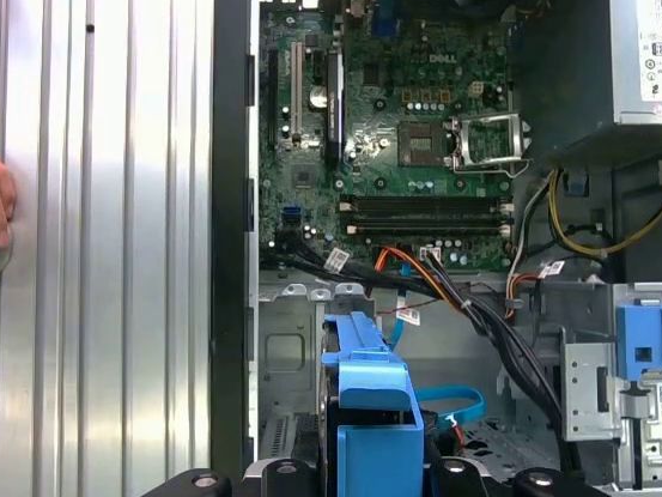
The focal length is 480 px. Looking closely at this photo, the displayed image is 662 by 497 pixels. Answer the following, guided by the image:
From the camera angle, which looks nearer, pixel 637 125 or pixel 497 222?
pixel 637 125

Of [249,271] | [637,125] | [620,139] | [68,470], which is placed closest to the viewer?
[249,271]

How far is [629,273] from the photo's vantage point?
43.7 cm

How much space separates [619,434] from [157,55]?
0.492 meters

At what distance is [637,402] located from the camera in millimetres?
290

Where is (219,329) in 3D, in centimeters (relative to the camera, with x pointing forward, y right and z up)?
(27.2, -6.4, -4.7)

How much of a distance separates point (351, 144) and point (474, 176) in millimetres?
120

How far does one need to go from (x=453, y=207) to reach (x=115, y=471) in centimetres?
39.3

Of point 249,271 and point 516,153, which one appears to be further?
point 516,153

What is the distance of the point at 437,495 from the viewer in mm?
104

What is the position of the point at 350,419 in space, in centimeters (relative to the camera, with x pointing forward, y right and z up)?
(12.2, 0.5, -4.4)

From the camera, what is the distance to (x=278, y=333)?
443mm

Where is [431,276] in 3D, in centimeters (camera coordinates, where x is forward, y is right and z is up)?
(38.7, 8.2, -2.3)

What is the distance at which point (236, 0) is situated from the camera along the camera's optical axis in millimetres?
284

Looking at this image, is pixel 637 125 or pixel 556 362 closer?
pixel 637 125

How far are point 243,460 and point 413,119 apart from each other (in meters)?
0.328

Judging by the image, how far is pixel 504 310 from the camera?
17.38 inches

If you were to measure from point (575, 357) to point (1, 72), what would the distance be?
0.549 meters

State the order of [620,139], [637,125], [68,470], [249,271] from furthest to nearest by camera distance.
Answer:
[68,470] → [620,139] → [637,125] → [249,271]

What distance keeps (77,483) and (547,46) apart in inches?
22.23

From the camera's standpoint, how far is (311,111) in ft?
1.447

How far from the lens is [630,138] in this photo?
1.127 ft

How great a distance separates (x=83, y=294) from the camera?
43.7 centimetres
